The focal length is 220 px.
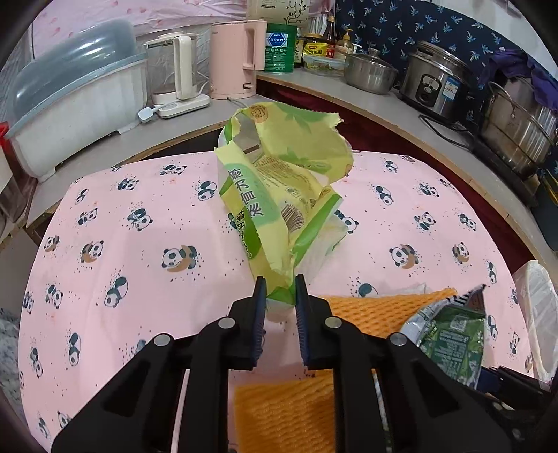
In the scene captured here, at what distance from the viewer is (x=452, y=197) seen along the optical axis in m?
0.26

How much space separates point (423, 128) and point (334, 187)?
1.230ft

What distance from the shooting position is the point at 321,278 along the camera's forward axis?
0.576 ft

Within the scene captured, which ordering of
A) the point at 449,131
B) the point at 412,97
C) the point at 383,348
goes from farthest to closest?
the point at 412,97
the point at 449,131
the point at 383,348

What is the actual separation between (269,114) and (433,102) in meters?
0.66

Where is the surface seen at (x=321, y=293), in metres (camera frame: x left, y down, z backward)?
(-0.033, 0.055, -0.166)

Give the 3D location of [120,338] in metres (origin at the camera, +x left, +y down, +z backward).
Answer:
(0.130, 0.092, -0.121)

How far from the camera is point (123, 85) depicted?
293 mm

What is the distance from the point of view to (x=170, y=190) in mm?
234

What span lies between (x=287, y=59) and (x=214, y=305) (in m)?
0.74

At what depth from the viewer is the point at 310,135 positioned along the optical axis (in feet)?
0.49

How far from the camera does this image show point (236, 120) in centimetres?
16.5

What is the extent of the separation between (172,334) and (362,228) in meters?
0.20

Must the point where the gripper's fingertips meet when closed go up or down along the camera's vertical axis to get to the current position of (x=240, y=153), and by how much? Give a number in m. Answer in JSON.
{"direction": "up", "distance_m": 0.090}

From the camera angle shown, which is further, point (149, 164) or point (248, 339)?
point (149, 164)

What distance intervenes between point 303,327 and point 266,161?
0.12m

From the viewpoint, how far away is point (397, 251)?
0.646ft

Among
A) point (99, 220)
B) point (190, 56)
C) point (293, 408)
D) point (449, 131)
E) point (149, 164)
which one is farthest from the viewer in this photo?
point (449, 131)

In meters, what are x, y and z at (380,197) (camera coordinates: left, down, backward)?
(-0.127, -0.036, -0.249)

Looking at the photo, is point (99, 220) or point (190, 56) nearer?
point (99, 220)

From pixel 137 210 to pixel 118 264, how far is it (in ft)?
0.24

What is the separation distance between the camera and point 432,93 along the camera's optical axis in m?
0.45

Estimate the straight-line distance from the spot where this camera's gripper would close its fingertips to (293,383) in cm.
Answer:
6.7

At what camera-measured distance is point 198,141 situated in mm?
407

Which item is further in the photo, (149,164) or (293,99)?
(293,99)

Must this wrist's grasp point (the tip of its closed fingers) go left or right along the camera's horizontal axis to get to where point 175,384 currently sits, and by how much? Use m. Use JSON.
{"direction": "left", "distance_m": 0.036}

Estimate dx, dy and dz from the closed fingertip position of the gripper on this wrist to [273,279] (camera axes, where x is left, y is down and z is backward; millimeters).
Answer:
(3, -4, 11)
